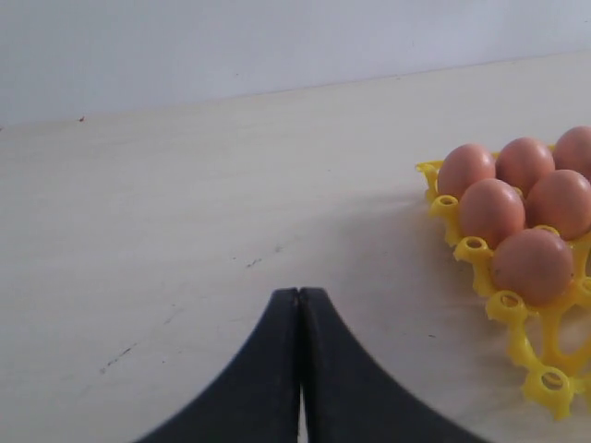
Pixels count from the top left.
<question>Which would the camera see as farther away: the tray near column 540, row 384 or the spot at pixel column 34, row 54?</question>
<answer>The spot at pixel column 34, row 54</answer>
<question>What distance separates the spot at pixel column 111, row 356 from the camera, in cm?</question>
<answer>30.6cm</answer>
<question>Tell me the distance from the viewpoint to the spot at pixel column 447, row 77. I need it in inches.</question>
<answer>25.6in</answer>
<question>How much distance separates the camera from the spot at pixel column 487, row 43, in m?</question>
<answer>0.666m</answer>
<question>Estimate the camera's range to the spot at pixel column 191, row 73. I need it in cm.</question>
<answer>63.0cm</answer>
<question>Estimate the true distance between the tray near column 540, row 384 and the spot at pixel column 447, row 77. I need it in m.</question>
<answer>0.505m</answer>
